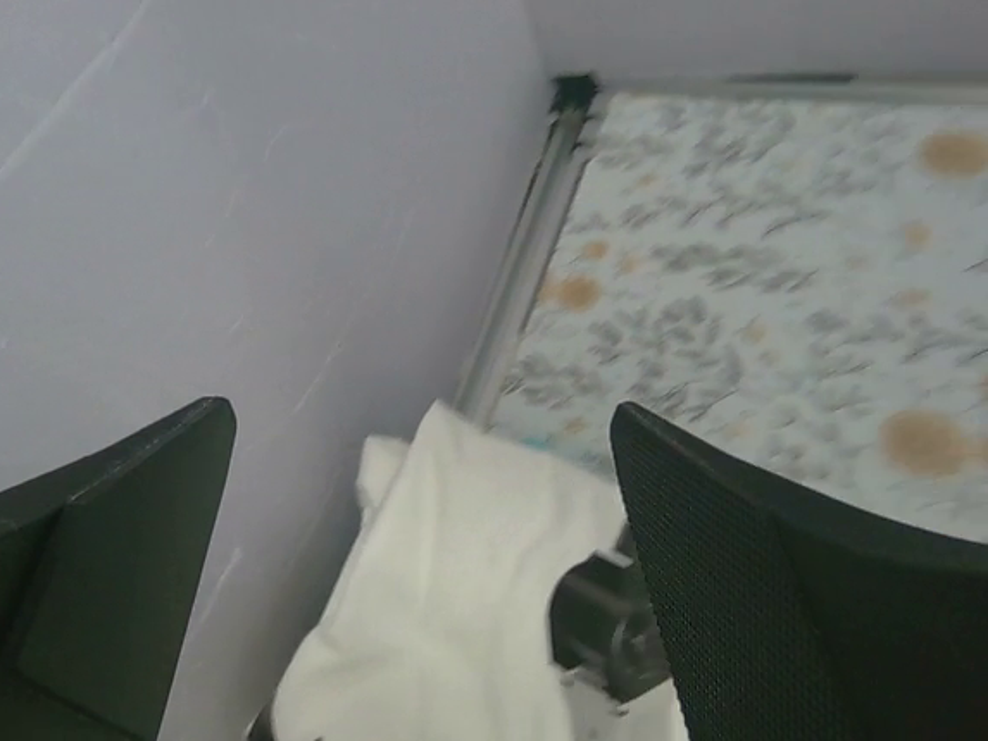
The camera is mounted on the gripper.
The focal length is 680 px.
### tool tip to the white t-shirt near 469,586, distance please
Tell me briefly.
Roughly 20.6 centimetres.

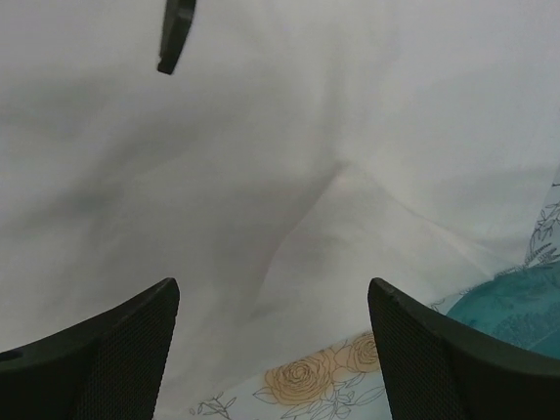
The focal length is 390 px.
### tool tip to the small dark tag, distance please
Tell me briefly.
Roughly 10.4 centimetres.

